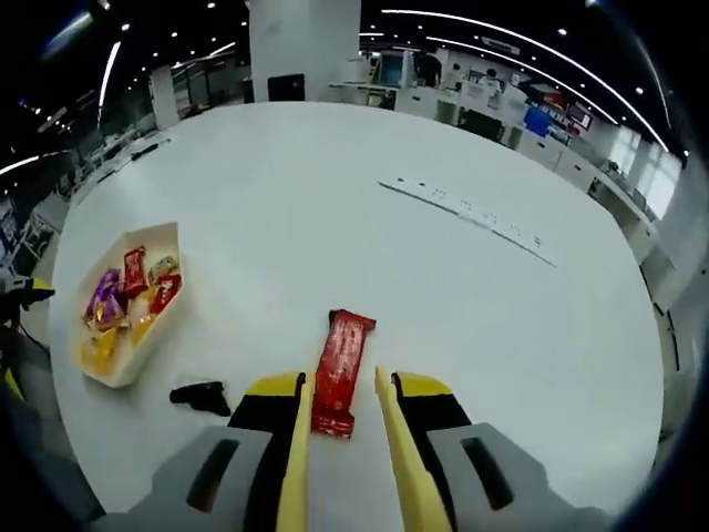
Guess how far the red candy bar @ (x=339, y=371) is from the lens. Answer in a sentence.
Answer:
The depth of the red candy bar @ (x=339, y=371) is 14.7 centimeters.
When you look at this photo, can you tell me which of the two, the point at (x=453, y=99) or the tray @ (x=166, y=238), is positioned farther away from the camera that took it? Answer in a sentence.
Answer:
Of the two, the point at (x=453, y=99) and the tray @ (x=166, y=238), the farther is the point at (x=453, y=99).
How do the point at (x=490, y=147) and the white tabletop @ (x=332, y=188) compare, which is closer to the camera? Answer in a sentence.
Answer:
Of the white tabletop @ (x=332, y=188) and the point at (x=490, y=147), the one nearer the lens is the white tabletop @ (x=332, y=188).
Is distance camera to the point at (x=283, y=340) smaller than 8 centimeters? (yes/no)
Answer:
No
How far off is the point at (x=312, y=289) from whoever took this picture? Answer in a sentence.
Answer:
The estimated depth of the point at (x=312, y=289) from the camera is 20.6 centimeters.
Now determine: the point at (x=536, y=167) or the point at (x=168, y=396), which is farther from the camera? Answer in a sentence.
Answer:
Of the point at (x=536, y=167) and the point at (x=168, y=396), the one with the larger depth is the point at (x=536, y=167).
Measure how far the red candy bar @ (x=339, y=371) and the point at (x=490, y=147) are from each other. Answer in a sentence.
Answer:
The actual distance between the red candy bar @ (x=339, y=371) and the point at (x=490, y=147) is close to 74.3 centimeters.
What's the distance from my viewpoint to the point at (x=321, y=408)? Answer in a sentence.
Answer:
Relative to the camera, the point at (x=321, y=408) sits at a depth of 13.1 centimeters.
